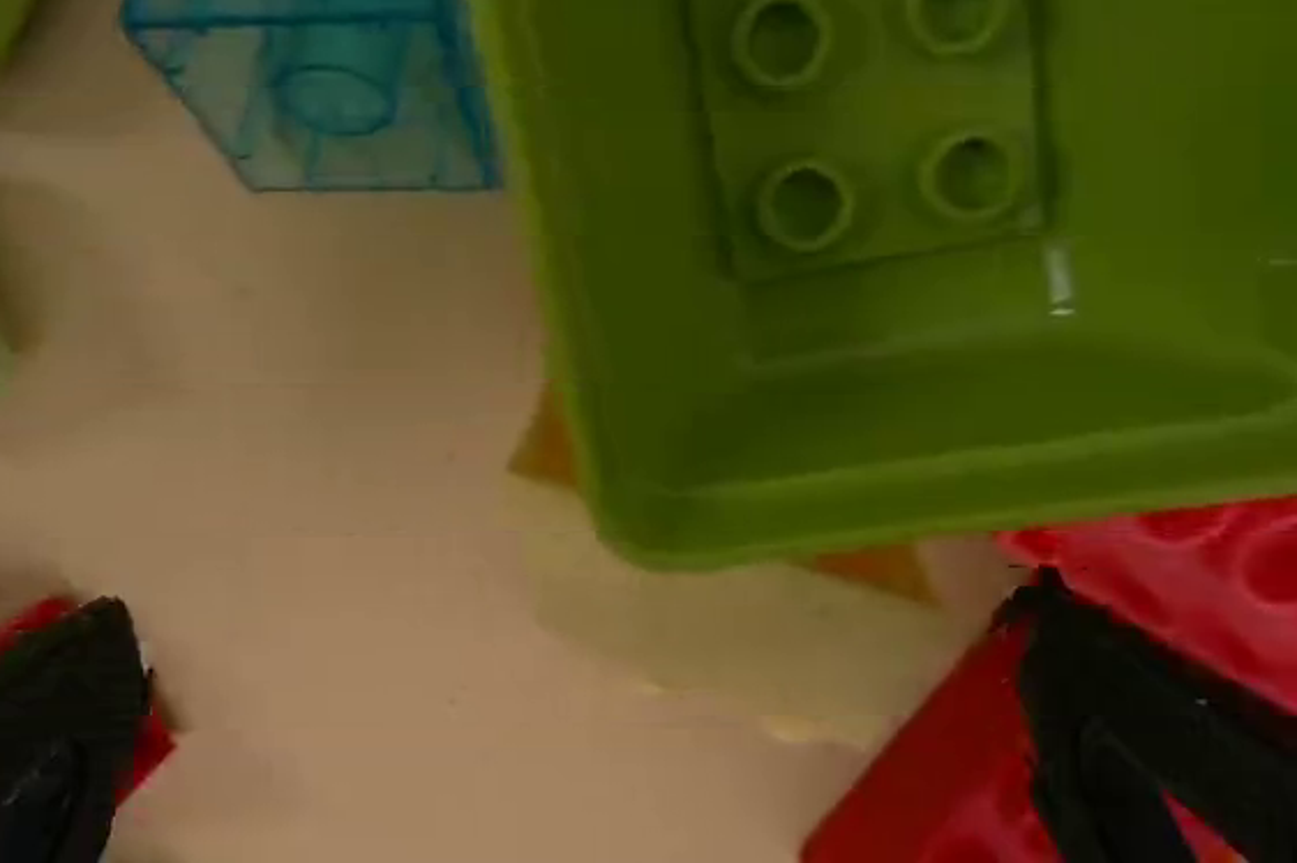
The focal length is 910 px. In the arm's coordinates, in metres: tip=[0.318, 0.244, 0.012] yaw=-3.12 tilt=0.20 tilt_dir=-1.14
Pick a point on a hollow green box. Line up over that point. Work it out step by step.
Hollow green box: pixel (1182, 171)
Going straight down, the gripper lands at: (601, 492)
Gap right in the picture ≈ 0.053 m
Gap up in the picture ≈ 0.050 m
Picture right, in the arm's axes = (cos(yaw), sin(yaw)) = (cos(-3.12), sin(-3.12)) = (-1.000, -0.022)
Picture up, in the arm's axes = (-sin(yaw), cos(yaw)) = (0.022, -1.000)
Move = gap right * picture right + gap up * picture up = 0.053 * (-1.000, -0.022) + 0.050 * (0.022, -1.000) = (-0.052, -0.051) m
Target = tip + move = (0.318, 0.244) + (-0.052, -0.051) = (0.266, 0.193) m
Length of the move = sqrt((-0.052)^2 + (-0.051)^2) = 0.073 m
Already lined up (within 0.02 m)? 0.073 >= 0.02, so no
